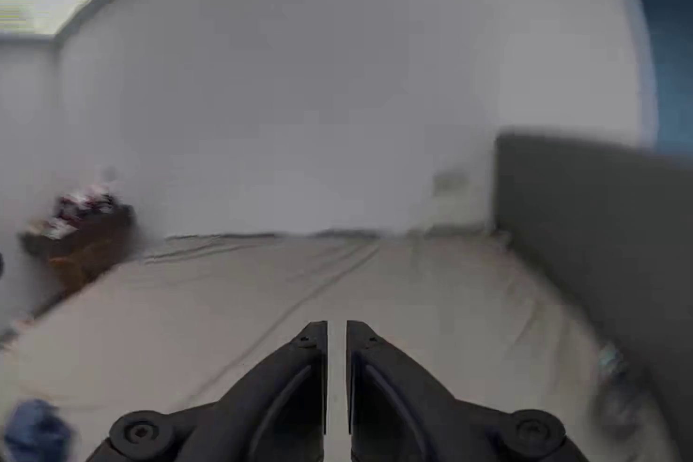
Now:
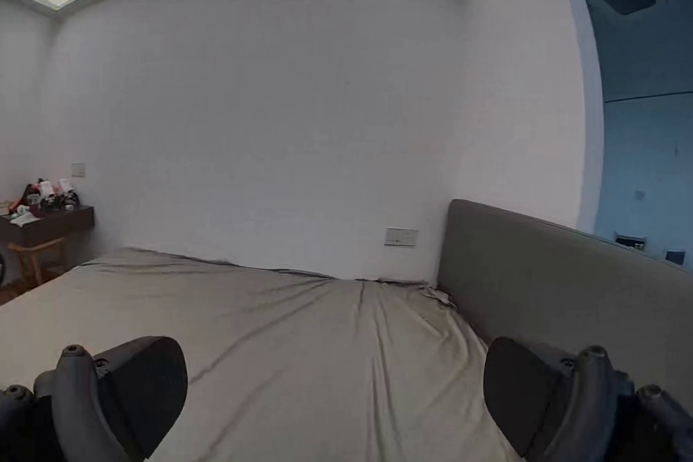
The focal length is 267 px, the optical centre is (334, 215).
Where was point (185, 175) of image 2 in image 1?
[213, 153]
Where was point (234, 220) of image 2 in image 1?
[271, 189]
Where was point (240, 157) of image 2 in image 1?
[266, 124]
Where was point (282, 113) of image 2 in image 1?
[301, 70]
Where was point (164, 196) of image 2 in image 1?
[196, 179]
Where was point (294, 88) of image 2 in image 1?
[308, 42]
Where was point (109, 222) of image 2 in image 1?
[148, 217]
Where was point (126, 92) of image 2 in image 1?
[138, 87]
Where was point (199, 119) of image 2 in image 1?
[217, 94]
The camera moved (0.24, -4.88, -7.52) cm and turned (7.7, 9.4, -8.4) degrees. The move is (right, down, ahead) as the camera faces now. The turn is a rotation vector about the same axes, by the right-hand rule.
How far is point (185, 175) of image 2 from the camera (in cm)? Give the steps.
In image 1: (213, 153)
Lens distortion: too large to triangulate
Depth by eye ≈ 132.8 cm
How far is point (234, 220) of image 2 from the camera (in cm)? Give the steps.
In image 1: (271, 189)
Lens distortion: small
Without the rotation = (271, 189) rotated by (-7.7, -9.4, 8.4) degrees = (225, 212)
Disparity in x = 225 - 234 = -9 px, too small to triangulate
Depth by eye ≈ 138.1 cm
